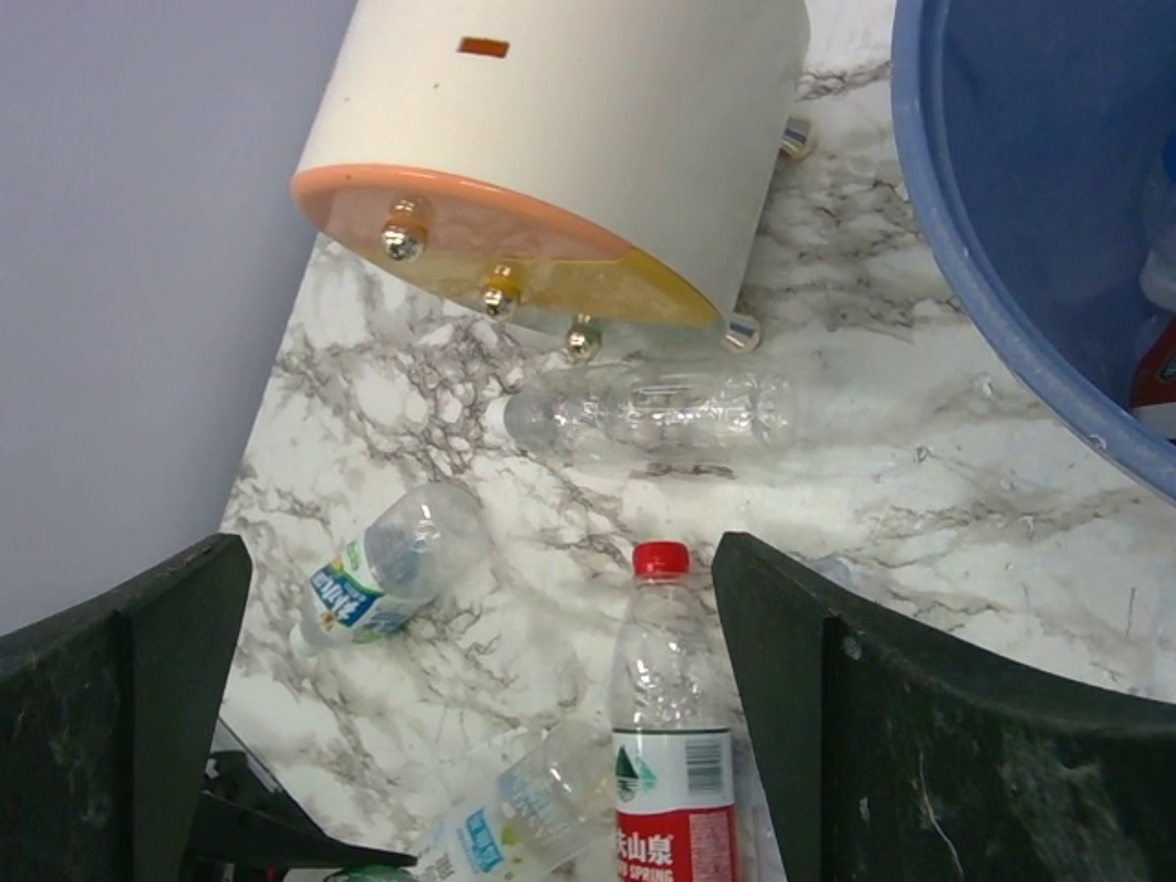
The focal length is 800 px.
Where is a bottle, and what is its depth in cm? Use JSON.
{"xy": [418, 550], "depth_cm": 56.1}
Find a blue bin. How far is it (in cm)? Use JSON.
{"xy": [1040, 83], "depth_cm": 20.5}
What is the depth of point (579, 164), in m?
0.320
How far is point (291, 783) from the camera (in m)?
0.686
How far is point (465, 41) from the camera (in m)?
0.329
